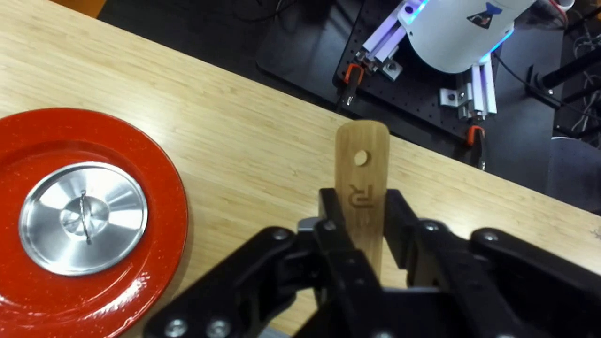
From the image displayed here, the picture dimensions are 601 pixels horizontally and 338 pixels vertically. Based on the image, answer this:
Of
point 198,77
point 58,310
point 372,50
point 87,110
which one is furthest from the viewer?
point 372,50

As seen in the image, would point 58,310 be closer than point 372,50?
Yes

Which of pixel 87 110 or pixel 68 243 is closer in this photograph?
pixel 68 243

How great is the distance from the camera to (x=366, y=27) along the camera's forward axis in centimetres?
65.9

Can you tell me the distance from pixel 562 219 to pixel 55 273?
26.64 inches

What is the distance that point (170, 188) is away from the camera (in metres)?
0.383

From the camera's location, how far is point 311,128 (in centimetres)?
47.4

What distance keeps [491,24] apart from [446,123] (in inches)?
6.93

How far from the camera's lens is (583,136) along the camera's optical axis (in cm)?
169.3

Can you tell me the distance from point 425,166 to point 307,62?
28.5 centimetres

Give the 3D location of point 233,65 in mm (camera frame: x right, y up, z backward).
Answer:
(-116, 182, -600)

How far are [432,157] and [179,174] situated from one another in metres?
0.354

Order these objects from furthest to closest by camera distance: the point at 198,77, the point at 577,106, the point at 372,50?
the point at 577,106
the point at 372,50
the point at 198,77

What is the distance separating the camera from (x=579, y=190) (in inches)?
54.79

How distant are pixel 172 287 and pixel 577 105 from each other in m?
2.192

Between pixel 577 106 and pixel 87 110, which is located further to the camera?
pixel 577 106

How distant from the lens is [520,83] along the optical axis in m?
0.727

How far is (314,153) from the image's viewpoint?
46.4 centimetres

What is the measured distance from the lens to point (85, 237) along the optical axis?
0.353 m

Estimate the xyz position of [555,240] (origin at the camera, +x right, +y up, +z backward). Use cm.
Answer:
(38.5, -10.5, -52.0)

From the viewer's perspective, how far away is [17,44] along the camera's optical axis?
0.408m

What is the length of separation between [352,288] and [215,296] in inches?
1.40

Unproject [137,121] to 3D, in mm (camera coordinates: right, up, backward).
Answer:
(-197, 60, -417)
